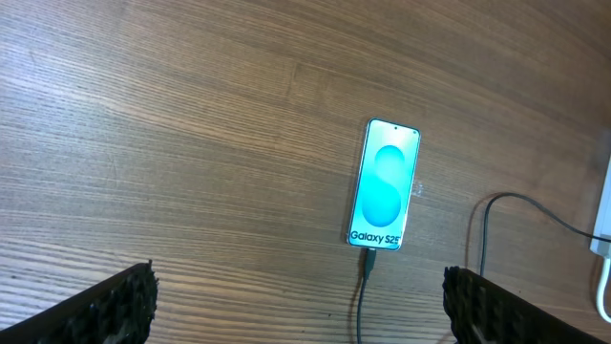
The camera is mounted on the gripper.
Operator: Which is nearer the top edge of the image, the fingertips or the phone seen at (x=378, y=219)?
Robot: the phone seen at (x=378, y=219)
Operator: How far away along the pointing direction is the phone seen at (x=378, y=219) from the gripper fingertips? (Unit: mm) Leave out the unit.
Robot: 226
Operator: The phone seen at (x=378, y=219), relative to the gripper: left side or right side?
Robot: right
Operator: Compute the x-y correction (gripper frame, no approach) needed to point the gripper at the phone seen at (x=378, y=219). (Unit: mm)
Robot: 84 to the right and 132 down
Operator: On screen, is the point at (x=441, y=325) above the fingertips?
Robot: no
